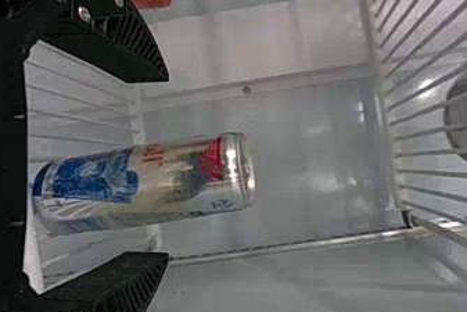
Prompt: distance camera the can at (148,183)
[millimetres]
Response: Approximately 181 millimetres.

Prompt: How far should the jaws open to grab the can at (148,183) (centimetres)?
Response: Best guess: 5.1 centimetres.

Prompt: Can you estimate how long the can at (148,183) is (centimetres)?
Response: Somewhere around 13.7 centimetres.

